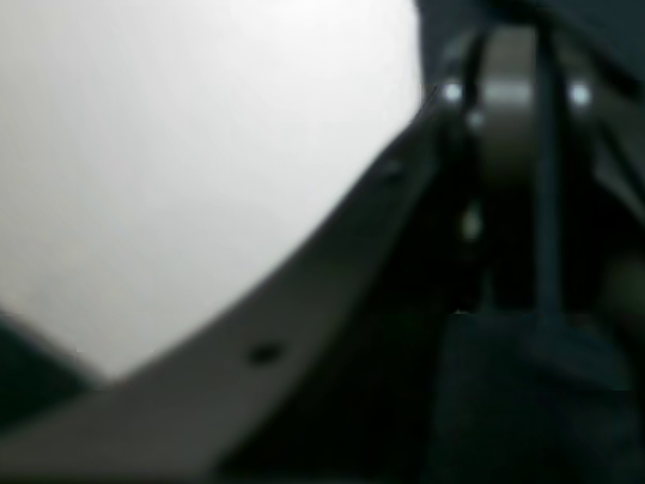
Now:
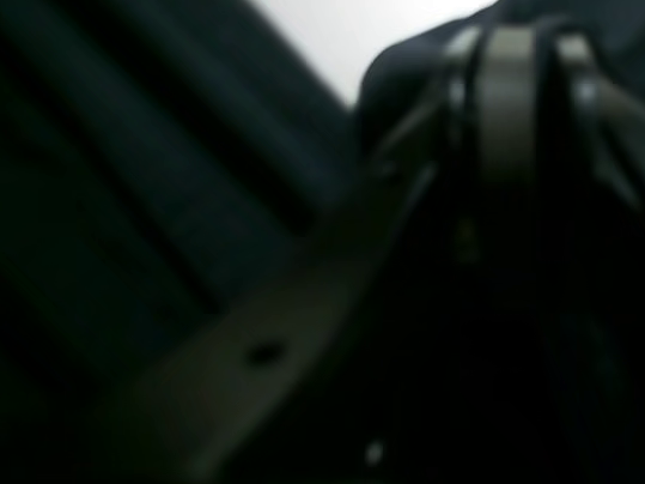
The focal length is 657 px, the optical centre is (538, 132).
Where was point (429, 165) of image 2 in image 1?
on the gripper
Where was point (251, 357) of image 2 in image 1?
on the gripper
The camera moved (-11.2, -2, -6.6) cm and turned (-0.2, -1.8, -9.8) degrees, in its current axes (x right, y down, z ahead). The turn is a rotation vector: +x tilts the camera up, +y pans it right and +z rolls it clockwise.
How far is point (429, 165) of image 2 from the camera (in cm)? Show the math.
Match in image 1: it moves with the camera, so can't triangulate
Depth by eye ≈ 9.0 cm
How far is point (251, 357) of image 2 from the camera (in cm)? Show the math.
Match in image 1: it moves with the camera, so can't triangulate
Depth by eye ≈ 5.7 cm
